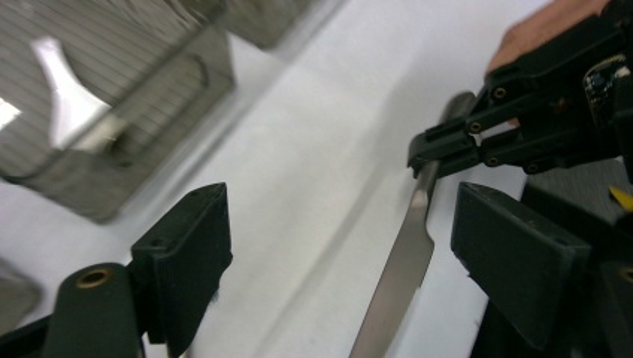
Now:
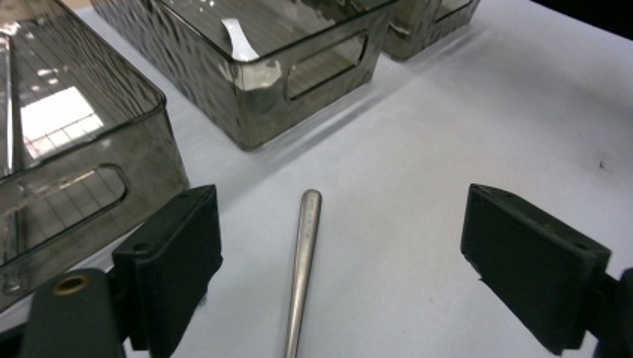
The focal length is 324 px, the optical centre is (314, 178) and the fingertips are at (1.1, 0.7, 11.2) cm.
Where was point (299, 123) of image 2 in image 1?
[156, 169]
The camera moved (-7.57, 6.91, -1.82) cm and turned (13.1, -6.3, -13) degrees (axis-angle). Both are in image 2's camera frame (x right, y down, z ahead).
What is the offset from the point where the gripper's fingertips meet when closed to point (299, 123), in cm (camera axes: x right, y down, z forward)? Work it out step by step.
Match in image 1: (156, 169)
Lens distortion: small
Without the rotation = (156, 169) rotated by (-13.1, 6.3, 13) degrees = (194, 212)
Parallax in x = 194 − 299 = -105 px
Pixels from centre = 194 − 314 = -120 px
Depth = (focal length × move right − pixels from centre × move ahead) ÷ parallax = (324 × (-7.57) − (-120) × (-1.82)) ÷ (-105) = (-2452.68 − 218.4) ÷ (-105) = -2671.08 ÷ (-105) = 25.4 cm
Right of the camera = (x − centre x) × depth ÷ focal length = (299 − 314) × 25.4 ÷ 324 = -1.2 cm
Down from the camera = (y − centre y) × depth ÷ focal length = (123 − 178) × 25.4 ÷ 324 = -4.3 cm
Offset = (right, down, depth) − fingertips = (-1.2, -4.3, 25.4) − (1.1, 0.7, 11.2) = (-2.3, -5.0, 14.2) cm
Between the fingers? no
